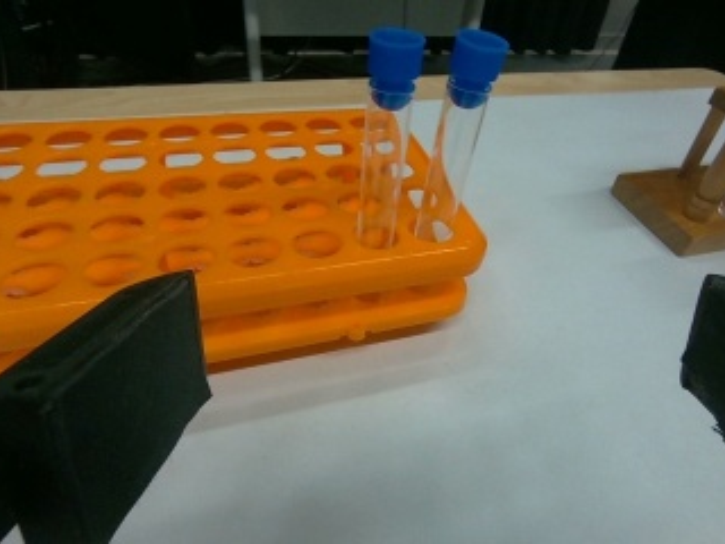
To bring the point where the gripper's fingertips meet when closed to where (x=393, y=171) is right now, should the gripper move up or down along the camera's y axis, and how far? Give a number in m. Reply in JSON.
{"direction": "up", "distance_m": 0.041}

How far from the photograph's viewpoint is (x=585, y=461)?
17.5 cm

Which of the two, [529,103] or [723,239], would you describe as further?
[529,103]

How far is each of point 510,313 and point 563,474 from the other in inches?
3.08

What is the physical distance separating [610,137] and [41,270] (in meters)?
0.383

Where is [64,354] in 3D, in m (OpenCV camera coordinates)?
(-0.037, 0.010, 0.063)

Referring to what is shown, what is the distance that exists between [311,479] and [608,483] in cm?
10.5

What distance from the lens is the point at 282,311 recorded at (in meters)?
0.184

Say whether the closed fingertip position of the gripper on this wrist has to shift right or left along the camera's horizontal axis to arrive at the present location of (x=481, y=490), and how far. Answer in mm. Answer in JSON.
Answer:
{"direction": "right", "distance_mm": 23}

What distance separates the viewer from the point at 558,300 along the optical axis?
23.7 cm

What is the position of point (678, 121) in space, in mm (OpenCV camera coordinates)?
(277, -132, 411)

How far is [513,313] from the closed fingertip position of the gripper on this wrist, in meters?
0.128

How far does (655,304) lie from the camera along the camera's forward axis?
0.782ft

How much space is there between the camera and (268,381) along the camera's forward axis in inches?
7.62

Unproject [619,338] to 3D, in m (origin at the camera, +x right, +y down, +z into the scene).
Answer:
(0.119, 0.031, 0.220)

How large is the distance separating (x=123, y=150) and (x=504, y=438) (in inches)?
7.79

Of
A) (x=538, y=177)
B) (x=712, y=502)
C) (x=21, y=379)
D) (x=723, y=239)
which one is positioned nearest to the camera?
(x=21, y=379)

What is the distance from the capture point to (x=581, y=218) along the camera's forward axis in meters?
0.290

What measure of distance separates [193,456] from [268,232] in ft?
0.268

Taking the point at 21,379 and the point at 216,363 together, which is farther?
the point at 216,363

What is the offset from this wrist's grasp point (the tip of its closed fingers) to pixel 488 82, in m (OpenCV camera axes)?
(0.021, -0.066, 0.036)

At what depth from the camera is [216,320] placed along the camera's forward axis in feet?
0.590

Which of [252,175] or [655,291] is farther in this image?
[655,291]

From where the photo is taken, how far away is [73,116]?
37.7 cm

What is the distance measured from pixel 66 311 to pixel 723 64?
144.6 cm

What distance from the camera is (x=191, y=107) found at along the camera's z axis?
0.402 meters

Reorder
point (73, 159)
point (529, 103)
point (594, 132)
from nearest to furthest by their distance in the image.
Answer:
point (73, 159), point (594, 132), point (529, 103)
